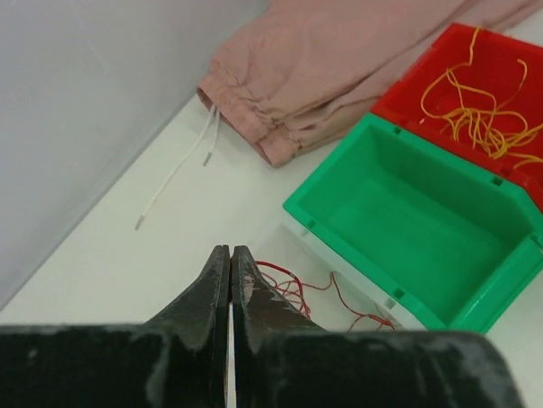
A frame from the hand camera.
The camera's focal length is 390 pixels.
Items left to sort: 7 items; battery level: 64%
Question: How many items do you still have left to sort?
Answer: I have 7 items left to sort.

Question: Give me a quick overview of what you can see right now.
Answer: My dark gripper is at the bottom of the view, above a white surface. There is a green bin next to a red one holding tangled yellow string, and some red string lies close to my gripper. A pink garment with a white drawstring lies near the top, beside a pale grey area on the left.

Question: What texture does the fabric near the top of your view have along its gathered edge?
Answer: The gathered edge looks ruched, with small puckers and wrinkles.

Question: Which is farther away in this picture, the red bin at [411, 78] or the white drawstring at [167, 181]?
Answer: The white drawstring

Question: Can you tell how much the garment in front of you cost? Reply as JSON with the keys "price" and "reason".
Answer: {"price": null, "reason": "The photo shows no price, so I can't tell what it cost."}

Question: Tell me the distance between the camera and the green bin at [425, 214].
Answer: 38.5 cm

Question: From this vantage point, how far off is the spot at [425, 147]?
Answer: 33.2 cm

